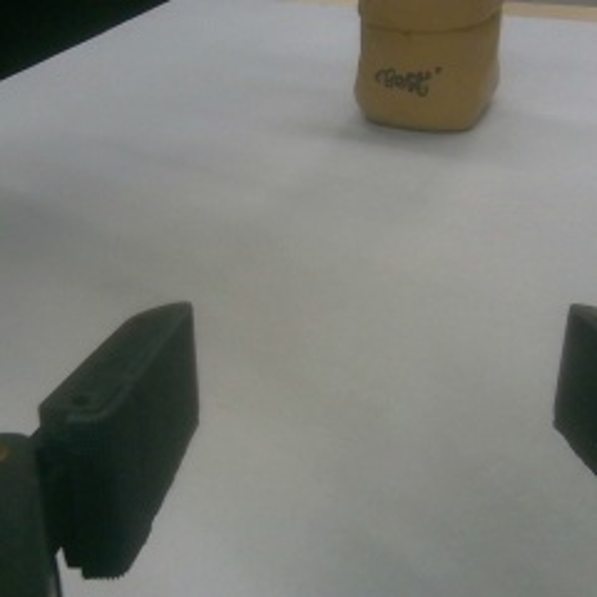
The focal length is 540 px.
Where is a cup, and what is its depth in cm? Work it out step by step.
Position in the image: (424, 55)
Endpoints: (359, 65), (498, 65)
Apparent span = 498 - 359 = 139 px
True span ~ 7.7 cm
Distance from the camera = focal length * true span / apparent span = 540 * 7.7 / 139 = 29.9 cm
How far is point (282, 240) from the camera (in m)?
0.26
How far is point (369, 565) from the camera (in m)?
0.15
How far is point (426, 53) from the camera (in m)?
0.28
